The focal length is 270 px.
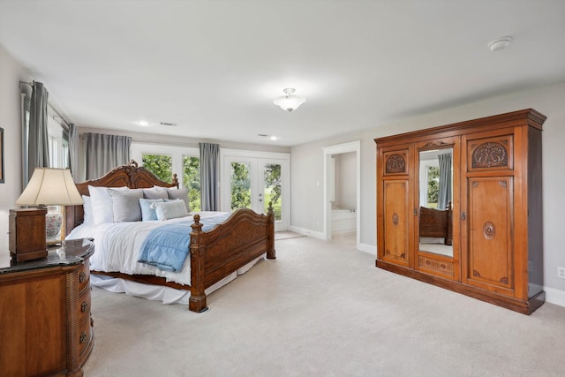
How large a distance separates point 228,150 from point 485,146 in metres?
5.10

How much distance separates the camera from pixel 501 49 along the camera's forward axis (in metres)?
2.19

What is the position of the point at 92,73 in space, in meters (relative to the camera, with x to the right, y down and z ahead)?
(-1.90, -1.15, 2.71)

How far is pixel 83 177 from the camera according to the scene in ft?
16.6

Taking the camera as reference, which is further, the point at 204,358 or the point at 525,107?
the point at 525,107

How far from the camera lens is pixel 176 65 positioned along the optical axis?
253 cm

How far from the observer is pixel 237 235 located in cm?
375

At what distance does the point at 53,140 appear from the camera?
394 cm

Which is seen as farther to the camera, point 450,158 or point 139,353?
point 450,158

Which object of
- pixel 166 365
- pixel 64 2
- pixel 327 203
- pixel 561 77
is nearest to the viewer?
pixel 64 2

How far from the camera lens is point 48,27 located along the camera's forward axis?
1.92 m

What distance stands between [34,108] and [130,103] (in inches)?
52.0

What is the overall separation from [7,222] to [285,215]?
5914 millimetres

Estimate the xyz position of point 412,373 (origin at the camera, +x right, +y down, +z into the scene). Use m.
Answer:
(0.90, 1.27, 1.86)

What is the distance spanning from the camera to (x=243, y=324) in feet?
8.29

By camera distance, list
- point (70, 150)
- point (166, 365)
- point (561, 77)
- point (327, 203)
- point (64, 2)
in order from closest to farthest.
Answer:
point (64, 2) → point (166, 365) → point (561, 77) → point (70, 150) → point (327, 203)

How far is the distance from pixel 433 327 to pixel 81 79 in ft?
14.0

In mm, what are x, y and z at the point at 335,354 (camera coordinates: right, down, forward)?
(403, 1272, 2076)

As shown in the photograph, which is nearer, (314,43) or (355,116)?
(314,43)

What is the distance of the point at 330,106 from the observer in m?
3.80

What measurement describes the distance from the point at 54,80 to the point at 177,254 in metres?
2.27

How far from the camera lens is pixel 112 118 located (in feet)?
14.7

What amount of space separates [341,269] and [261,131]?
3.11 meters
